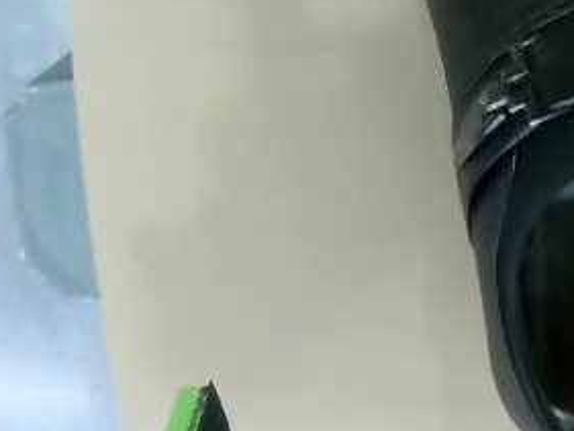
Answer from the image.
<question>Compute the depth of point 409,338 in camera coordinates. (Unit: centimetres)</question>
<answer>28.3 cm</answer>
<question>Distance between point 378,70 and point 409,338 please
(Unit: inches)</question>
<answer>4.1 in</answer>
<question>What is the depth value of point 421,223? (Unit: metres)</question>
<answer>0.267 m</answer>
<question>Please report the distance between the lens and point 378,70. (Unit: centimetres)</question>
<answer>25.0 cm</answer>
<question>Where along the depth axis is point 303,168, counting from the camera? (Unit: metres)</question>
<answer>0.266 m</answer>
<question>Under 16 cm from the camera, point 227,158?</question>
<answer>Nope</answer>
